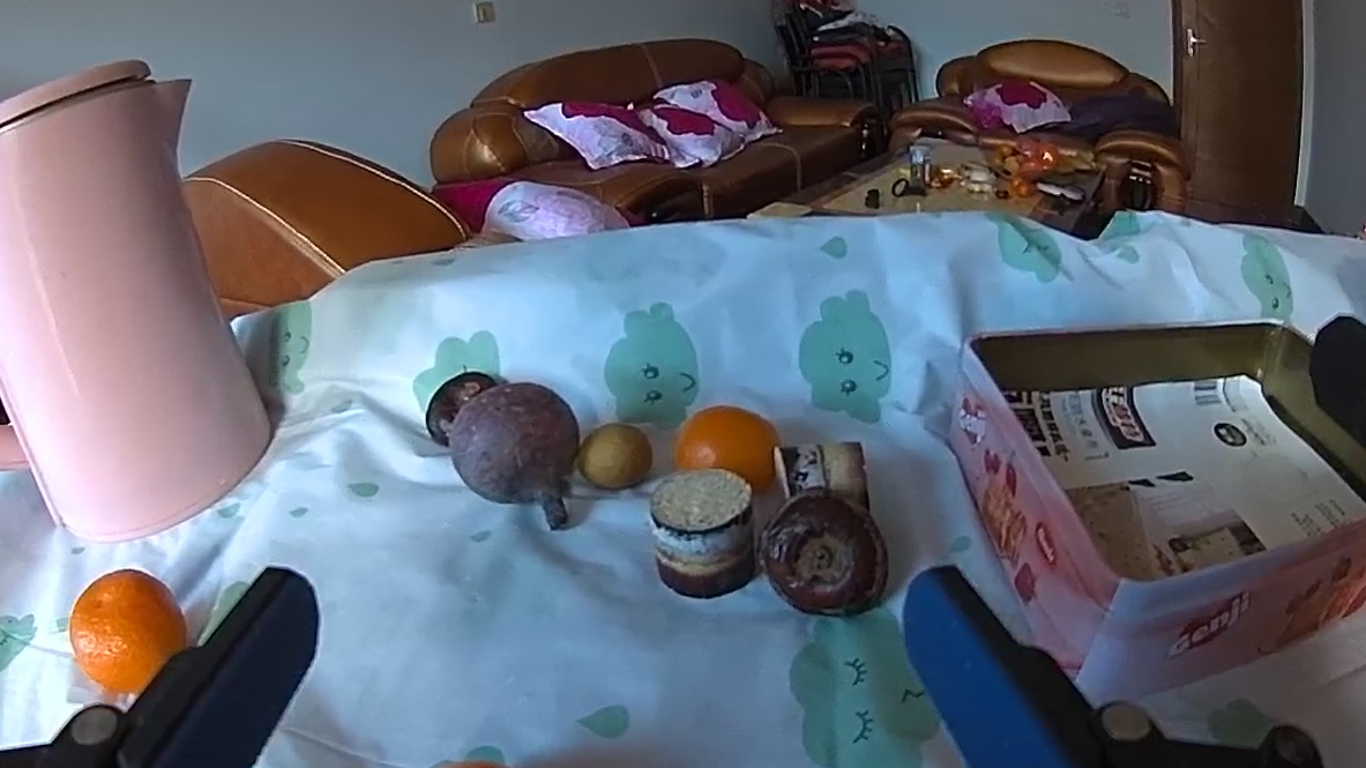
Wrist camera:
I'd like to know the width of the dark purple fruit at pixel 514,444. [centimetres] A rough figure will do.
About 5 centimetres, judging by the image.
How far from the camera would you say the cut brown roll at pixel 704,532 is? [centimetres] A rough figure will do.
21 centimetres or so.
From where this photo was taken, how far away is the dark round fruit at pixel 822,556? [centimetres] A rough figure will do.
The dark round fruit at pixel 822,556 sits about 21 centimetres away.
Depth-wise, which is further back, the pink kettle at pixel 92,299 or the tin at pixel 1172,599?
The more distant is the pink kettle.
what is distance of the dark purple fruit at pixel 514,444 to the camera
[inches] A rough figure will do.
10 inches from the camera.
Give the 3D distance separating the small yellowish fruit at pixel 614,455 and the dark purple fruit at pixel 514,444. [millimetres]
The distance is about 41 millimetres.
